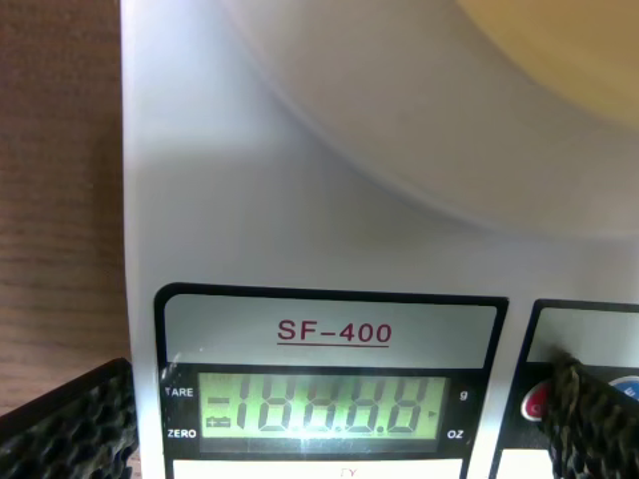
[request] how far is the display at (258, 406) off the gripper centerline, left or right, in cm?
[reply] It's 1.8 cm left.
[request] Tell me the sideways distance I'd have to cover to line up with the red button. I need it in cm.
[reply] For the red button: 4.2 cm right.
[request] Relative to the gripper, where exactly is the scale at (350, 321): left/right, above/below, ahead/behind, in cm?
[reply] That's 0.1 cm right, 2.1 cm up and 0.2 cm back.
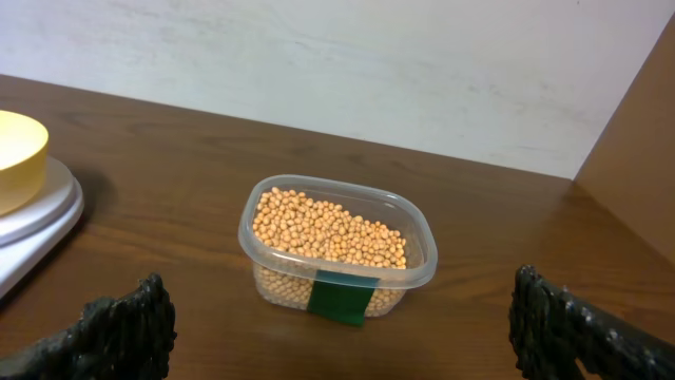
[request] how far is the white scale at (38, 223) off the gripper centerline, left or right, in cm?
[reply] It's 23.3 cm left.
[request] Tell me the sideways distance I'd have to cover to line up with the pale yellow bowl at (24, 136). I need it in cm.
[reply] For the pale yellow bowl: 25.9 cm left.
